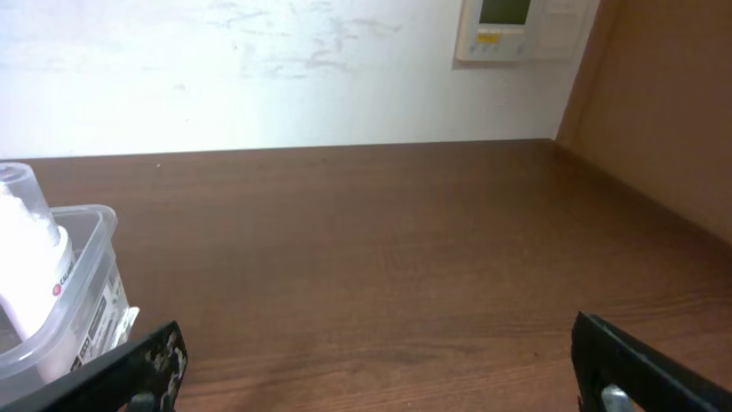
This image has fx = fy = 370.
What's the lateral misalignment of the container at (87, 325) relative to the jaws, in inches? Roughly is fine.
6 in to the left.
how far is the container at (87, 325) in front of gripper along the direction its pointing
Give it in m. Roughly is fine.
0.09 m.
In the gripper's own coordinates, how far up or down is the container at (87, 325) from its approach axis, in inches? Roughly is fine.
3 in down.
